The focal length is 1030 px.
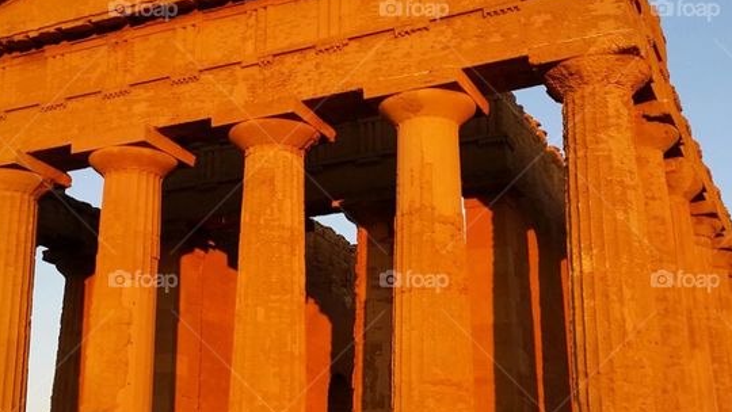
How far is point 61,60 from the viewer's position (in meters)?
19.9

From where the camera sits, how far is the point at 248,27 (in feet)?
59.5

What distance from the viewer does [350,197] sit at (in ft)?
72.8

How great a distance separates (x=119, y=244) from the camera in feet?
59.1

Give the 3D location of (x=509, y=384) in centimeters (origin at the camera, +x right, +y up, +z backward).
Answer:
(277, -346, -1982)

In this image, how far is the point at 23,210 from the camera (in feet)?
64.5

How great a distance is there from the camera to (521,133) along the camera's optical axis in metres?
22.1

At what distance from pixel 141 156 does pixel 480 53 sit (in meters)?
6.49

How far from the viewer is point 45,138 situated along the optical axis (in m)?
19.4

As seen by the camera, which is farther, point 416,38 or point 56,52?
point 56,52

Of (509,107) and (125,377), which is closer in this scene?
(125,377)

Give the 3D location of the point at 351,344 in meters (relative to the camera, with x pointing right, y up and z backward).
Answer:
(-0.37, -3.64, -26.89)

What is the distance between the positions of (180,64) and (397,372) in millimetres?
7259

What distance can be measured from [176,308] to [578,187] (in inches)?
473

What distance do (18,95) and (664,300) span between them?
1263 cm

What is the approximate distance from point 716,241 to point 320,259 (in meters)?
10.1

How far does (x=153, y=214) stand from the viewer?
1853 centimetres

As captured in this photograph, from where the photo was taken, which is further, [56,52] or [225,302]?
[225,302]

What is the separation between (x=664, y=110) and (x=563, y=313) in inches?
245

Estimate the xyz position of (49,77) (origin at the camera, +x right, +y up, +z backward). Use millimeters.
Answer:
(-6025, 2434, -19868)

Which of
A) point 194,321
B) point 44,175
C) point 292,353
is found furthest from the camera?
point 194,321

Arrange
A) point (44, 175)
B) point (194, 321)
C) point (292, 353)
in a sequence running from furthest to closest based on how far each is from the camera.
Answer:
point (194, 321)
point (44, 175)
point (292, 353)

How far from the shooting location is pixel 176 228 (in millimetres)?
24220
